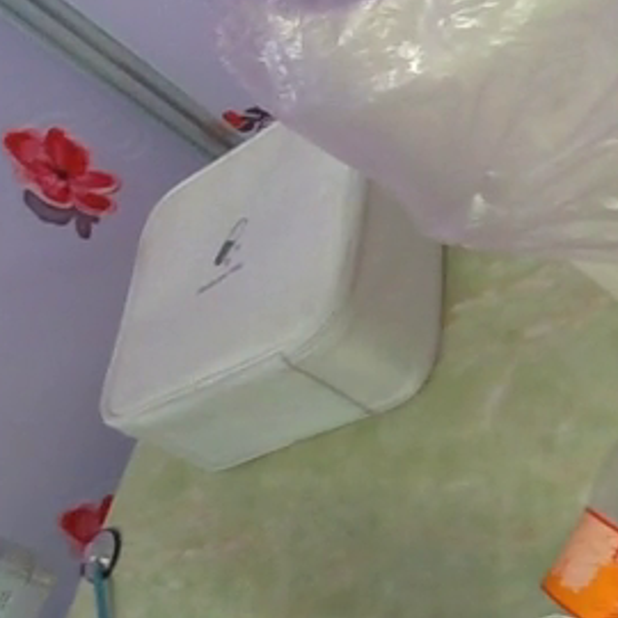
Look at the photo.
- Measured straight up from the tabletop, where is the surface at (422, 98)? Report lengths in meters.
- 0.280 metres
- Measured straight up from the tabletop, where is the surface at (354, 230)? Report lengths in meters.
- 0.087 metres
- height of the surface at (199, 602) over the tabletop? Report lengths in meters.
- 0.000 metres
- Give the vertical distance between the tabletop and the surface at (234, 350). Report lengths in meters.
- 0.092 metres
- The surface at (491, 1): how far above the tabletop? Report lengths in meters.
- 0.292 metres
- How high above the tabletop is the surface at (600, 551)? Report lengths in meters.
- 0.060 metres
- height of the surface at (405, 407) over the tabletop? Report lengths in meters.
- 0.000 metres
